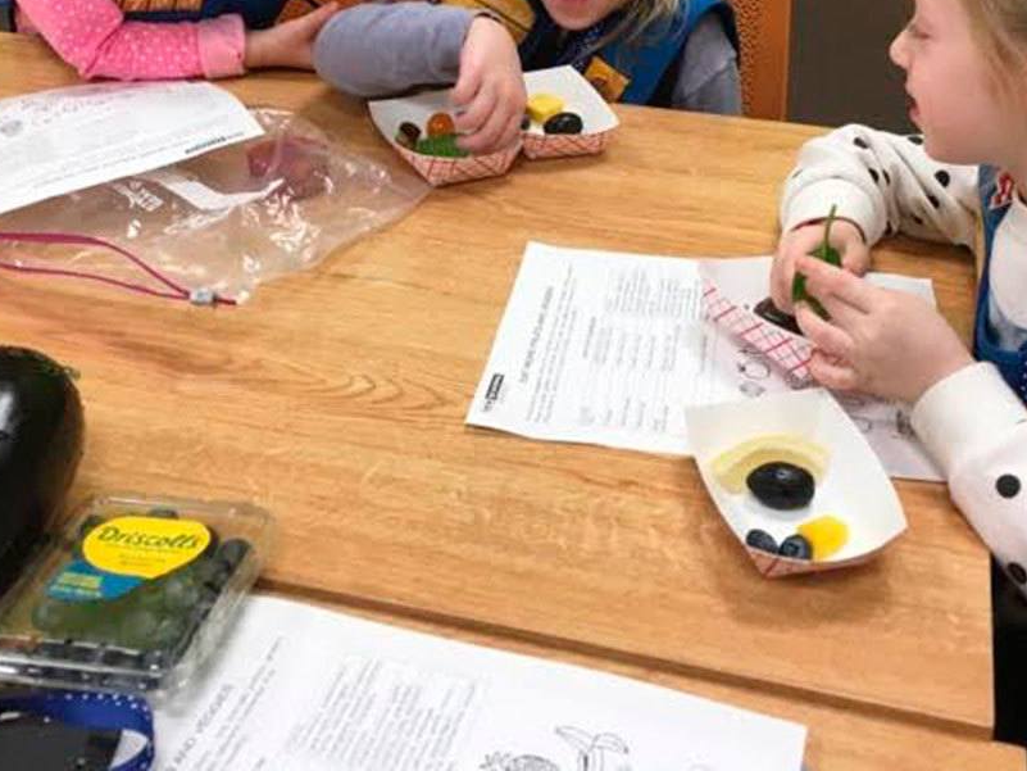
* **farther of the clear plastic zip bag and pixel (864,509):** the clear plastic zip bag
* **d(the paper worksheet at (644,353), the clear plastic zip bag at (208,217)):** 0.32 m
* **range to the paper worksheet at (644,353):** 1.22 m
